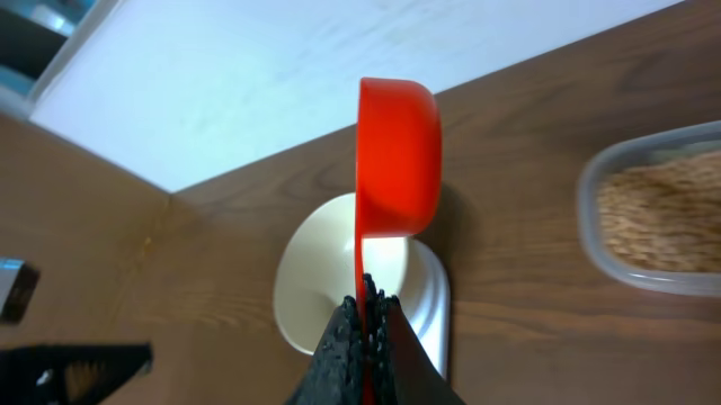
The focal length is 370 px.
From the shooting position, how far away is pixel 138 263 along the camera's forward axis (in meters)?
0.937

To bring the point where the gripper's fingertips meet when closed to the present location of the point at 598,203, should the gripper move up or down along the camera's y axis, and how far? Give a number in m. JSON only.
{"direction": "up", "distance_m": 0.033}

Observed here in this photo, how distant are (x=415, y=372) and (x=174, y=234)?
94.8cm

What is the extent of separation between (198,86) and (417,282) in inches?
20.16

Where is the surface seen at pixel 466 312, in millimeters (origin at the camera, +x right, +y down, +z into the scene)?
(111, 113, 368)

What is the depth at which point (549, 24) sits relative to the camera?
43.2 centimetres

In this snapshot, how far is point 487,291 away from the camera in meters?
0.366

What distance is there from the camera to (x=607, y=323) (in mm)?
295

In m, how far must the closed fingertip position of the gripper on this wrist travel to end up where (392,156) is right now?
0.048

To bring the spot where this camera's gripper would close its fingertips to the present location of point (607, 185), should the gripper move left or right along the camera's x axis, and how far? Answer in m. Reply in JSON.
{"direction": "right", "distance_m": 0.201}

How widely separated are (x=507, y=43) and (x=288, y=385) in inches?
20.27

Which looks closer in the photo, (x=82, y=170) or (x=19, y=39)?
(x=19, y=39)

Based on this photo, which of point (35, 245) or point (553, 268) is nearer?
point (553, 268)

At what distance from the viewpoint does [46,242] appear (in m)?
0.800

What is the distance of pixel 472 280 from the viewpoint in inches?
14.97

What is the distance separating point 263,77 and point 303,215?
232mm

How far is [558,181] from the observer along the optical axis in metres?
0.375

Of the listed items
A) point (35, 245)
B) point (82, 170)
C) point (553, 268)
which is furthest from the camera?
point (82, 170)

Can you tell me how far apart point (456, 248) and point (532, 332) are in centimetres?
11.5

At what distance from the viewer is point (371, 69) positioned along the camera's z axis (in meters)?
0.533

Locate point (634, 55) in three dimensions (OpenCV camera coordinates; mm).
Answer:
(299, -156, 390)

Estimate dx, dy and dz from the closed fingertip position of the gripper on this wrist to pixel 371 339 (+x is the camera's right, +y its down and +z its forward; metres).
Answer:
(0.003, -0.005, -0.015)

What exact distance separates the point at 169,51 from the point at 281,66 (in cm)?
18.1

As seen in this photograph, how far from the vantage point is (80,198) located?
33.92 inches

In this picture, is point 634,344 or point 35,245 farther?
point 35,245

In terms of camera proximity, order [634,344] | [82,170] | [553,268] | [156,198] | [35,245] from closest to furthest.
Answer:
[634,344] → [553,268] → [35,245] → [82,170] → [156,198]

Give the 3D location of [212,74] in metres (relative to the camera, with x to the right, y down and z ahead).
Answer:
(-0.238, -0.207, 0.599)
